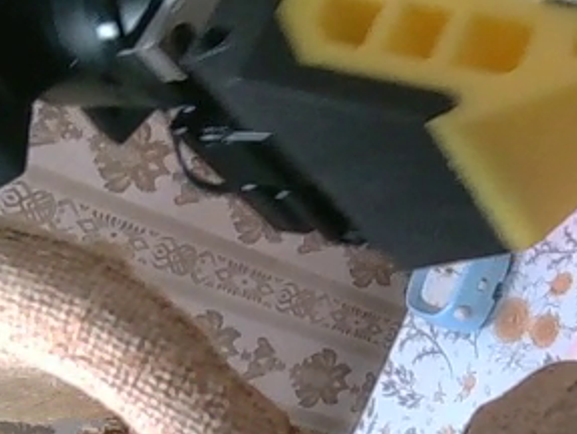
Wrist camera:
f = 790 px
- how far away is the spot at (x=563, y=332) from the camera in this shot
- approx. 0.585 meters
- how far away is the spot at (x=395, y=119) from the camera in this shot
- approx. 0.113 meters
- how far away is the spot at (x=575, y=145) from the camera in this shot
- approx. 0.114 meters
